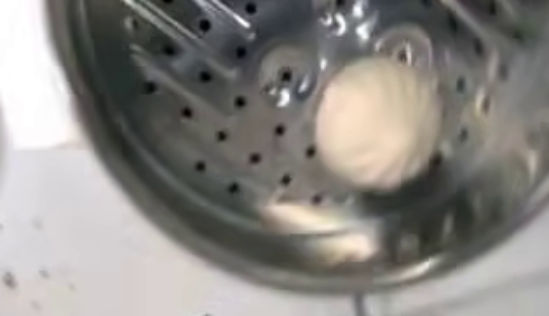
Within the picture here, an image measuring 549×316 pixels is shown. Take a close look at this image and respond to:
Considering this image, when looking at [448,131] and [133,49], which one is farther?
[448,131]

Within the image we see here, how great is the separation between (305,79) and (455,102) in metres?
0.11

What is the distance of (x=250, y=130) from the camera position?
13.95 inches

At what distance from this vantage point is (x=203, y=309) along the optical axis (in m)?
0.54

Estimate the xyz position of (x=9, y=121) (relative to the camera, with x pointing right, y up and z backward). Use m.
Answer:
(-0.207, 0.028, -0.455)

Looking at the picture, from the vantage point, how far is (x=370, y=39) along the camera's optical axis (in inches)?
13.97

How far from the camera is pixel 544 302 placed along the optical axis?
515mm

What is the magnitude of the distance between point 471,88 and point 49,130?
32.4 centimetres

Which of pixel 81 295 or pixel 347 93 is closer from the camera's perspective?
pixel 347 93

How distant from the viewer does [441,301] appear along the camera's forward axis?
56.1 cm

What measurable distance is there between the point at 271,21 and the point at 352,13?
2.00 inches

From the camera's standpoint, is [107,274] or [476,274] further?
[476,274]

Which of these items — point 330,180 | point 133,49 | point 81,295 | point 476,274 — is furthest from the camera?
point 476,274

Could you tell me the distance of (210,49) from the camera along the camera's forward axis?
1.109 ft

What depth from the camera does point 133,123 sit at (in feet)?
1.10

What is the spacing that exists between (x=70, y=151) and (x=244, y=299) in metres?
0.21

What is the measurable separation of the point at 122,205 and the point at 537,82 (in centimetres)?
34.0

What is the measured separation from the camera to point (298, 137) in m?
0.36

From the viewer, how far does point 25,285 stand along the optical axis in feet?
1.61

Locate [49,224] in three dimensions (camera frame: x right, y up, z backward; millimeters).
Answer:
(-189, -56, -483)

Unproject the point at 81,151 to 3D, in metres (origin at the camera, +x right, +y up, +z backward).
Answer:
(-0.158, 0.005, -0.475)

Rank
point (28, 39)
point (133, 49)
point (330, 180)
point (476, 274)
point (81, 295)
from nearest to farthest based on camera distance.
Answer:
point (133, 49)
point (330, 180)
point (28, 39)
point (81, 295)
point (476, 274)

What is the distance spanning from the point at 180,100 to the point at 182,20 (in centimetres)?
4.5
